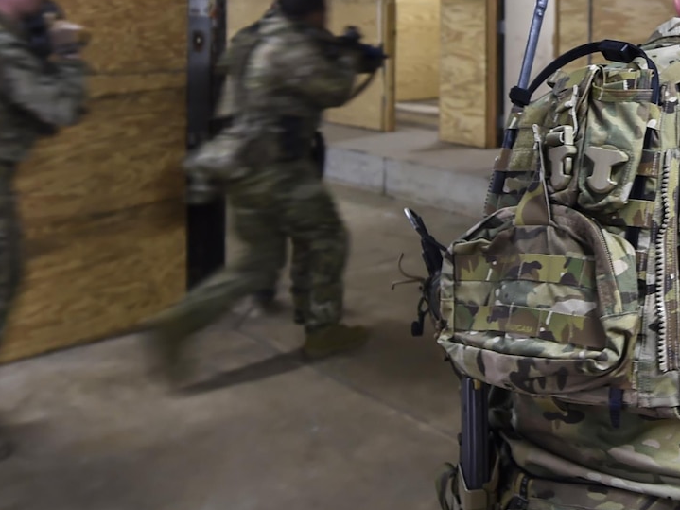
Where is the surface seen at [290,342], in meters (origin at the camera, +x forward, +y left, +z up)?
(5.70, 0.25, -0.46)

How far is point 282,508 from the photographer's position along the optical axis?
3838mm

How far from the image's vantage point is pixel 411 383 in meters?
5.07

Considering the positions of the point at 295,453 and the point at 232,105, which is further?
the point at 232,105

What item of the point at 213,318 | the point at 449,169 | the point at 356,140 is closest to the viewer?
the point at 213,318

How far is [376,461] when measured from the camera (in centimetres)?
421

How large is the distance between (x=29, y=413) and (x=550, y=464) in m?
3.55

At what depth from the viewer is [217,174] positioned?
5184mm

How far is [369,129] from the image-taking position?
37.0ft

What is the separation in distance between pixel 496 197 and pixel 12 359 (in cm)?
416

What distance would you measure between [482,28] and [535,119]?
25.9 feet

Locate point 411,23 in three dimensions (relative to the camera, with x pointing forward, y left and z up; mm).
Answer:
(14213, -1014, 3219)

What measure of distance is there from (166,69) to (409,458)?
2628mm

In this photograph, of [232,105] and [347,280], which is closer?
[232,105]

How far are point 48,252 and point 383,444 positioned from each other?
6.91ft

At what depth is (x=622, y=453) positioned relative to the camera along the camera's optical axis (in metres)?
1.61

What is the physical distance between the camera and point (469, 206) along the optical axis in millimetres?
8461

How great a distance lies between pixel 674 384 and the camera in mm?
1519

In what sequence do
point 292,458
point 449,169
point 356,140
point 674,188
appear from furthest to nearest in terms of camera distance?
point 356,140 > point 449,169 > point 292,458 > point 674,188

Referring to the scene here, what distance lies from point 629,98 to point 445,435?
3.01 metres

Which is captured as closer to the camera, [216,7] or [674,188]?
[674,188]

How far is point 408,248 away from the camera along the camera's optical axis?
25.2 ft

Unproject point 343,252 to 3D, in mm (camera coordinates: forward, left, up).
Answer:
(5422, -30, 20)
